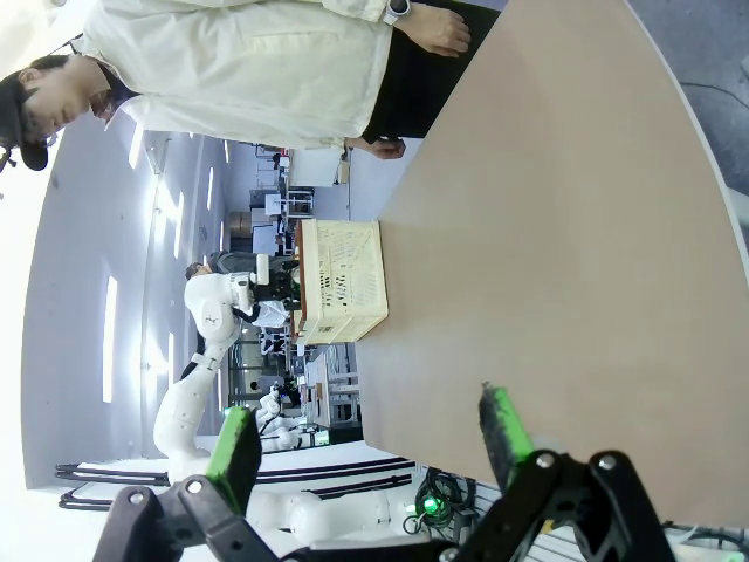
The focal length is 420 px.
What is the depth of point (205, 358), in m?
1.090
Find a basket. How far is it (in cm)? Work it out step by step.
Position in the image: (342, 252)
Opposite edges: (304, 281), (384, 283)
Apparent size = √((384 − 304)² + (283 − 281)²) = 80 px
Actual size ≈ 19.5 cm
Depth = focal length × actual size ÷ apparent size = 420 × 19.5 ÷ 80 = 102.4 cm
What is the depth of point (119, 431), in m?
2.984
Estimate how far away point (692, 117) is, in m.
0.246
